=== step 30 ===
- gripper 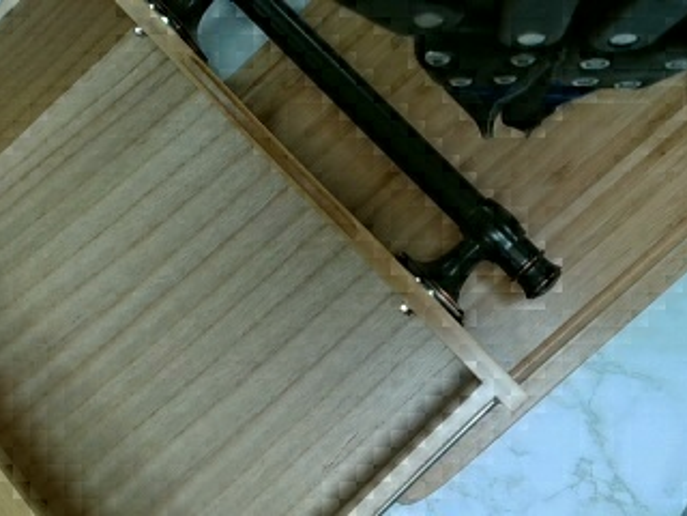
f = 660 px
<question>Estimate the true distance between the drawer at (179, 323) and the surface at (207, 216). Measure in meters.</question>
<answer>0.072</answer>
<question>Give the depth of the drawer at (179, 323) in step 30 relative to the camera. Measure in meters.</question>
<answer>0.433</answer>
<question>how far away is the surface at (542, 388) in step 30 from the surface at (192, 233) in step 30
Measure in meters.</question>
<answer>0.242</answer>
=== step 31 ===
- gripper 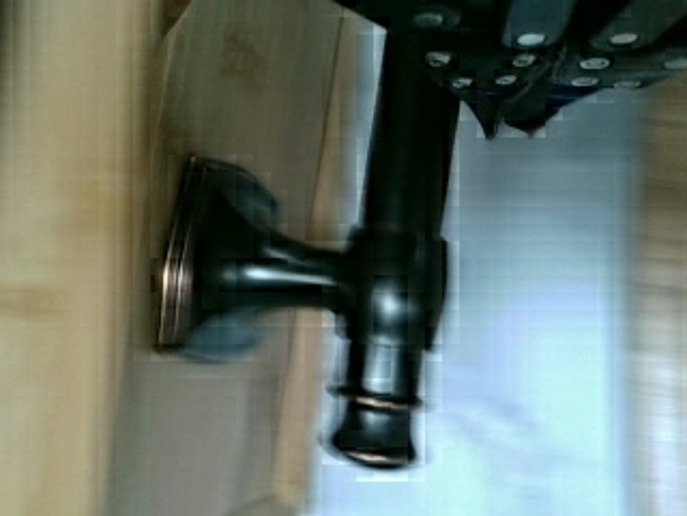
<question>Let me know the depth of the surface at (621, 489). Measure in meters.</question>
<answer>0.200</answer>
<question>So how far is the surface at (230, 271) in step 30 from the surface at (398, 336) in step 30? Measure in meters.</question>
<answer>0.115</answer>
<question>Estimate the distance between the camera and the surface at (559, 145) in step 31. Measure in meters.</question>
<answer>0.209</answer>
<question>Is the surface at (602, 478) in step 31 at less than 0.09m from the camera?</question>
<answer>No</answer>
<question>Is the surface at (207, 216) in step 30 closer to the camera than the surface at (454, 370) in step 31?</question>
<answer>No</answer>
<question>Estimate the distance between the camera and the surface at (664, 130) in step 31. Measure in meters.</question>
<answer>0.197</answer>
